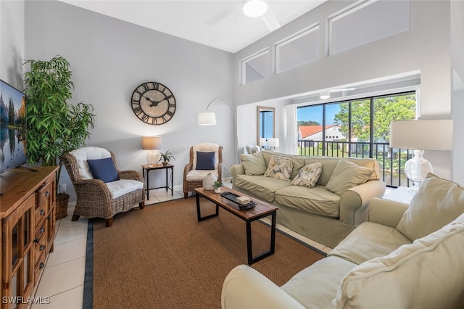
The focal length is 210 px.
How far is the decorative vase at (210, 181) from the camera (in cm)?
282.8
